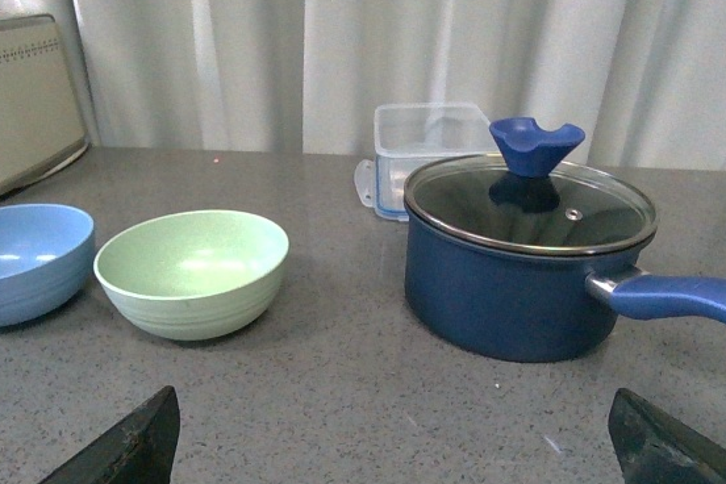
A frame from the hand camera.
If only the right half of the picture were kept, would the green bowl located at (190, 276) be cropped out? Format: JSON
=> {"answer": "yes"}
I want a half-size crop that excludes the green bowl located at (190, 276). Which half do I discard, left or right? Format: JSON
=> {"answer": "left"}
